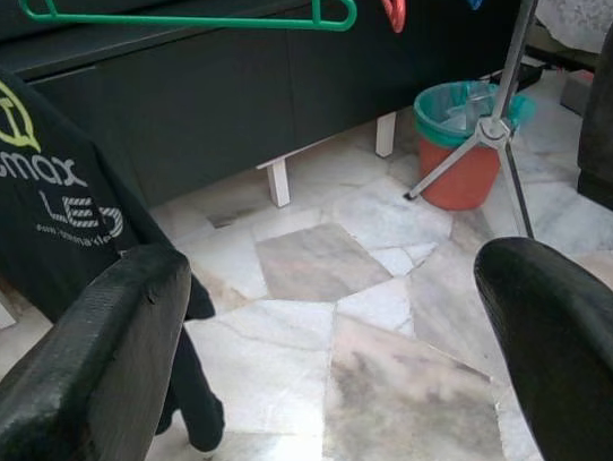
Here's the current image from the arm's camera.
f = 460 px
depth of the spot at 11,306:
100.7 centimeters
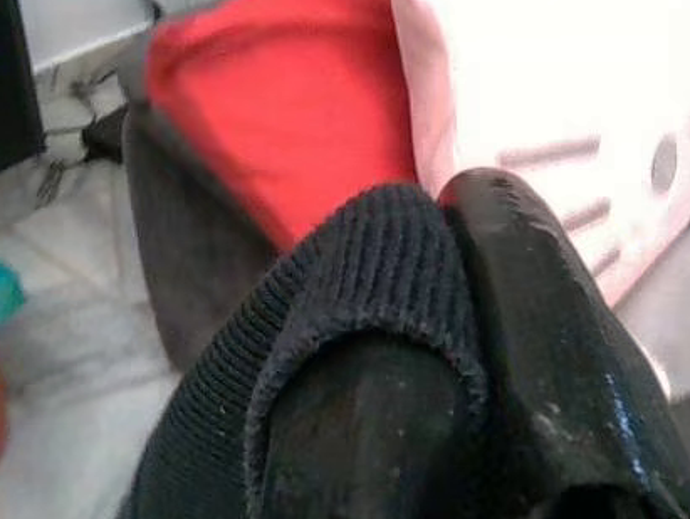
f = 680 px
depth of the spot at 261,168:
46.4 centimeters
